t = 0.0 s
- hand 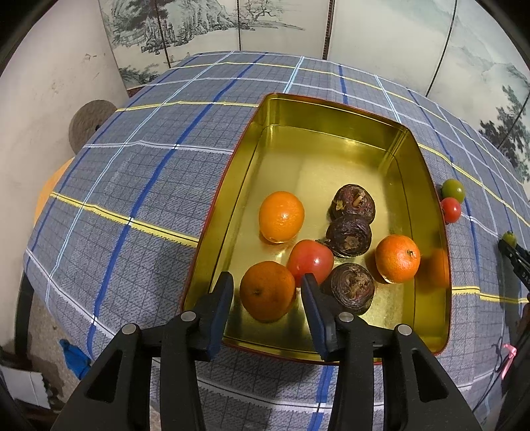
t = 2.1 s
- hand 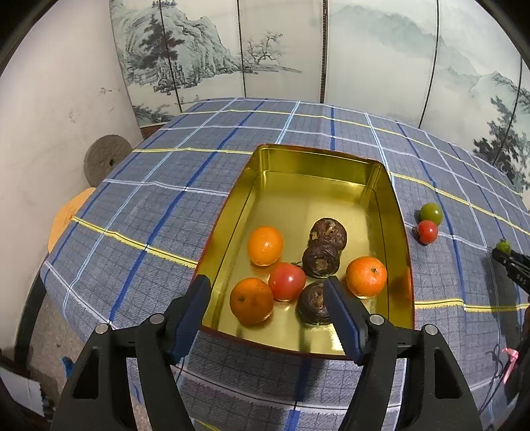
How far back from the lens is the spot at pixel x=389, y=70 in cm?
Estimated at 55.1 cm.
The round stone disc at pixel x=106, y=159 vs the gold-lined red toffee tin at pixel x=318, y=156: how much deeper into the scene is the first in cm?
The round stone disc at pixel x=106, y=159 is farther by 84.8 cm.
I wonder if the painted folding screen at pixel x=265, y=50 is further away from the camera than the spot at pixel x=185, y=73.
No.
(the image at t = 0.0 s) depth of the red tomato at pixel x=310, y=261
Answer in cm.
Depth: 12.9 cm.
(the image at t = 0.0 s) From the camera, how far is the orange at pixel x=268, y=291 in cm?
Around 11.5 cm.
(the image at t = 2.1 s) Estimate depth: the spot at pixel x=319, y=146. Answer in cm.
Somewhere near 35.1 cm.
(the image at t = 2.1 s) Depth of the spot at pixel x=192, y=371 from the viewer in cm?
The camera is 13.7 cm from the spot at pixel x=192, y=371.
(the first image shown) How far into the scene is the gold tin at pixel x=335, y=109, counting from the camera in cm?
19.5 cm or so.
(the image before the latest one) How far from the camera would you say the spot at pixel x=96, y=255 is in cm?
About 15.6 cm from the camera.
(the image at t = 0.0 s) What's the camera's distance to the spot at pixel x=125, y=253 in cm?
15.9 cm or so.
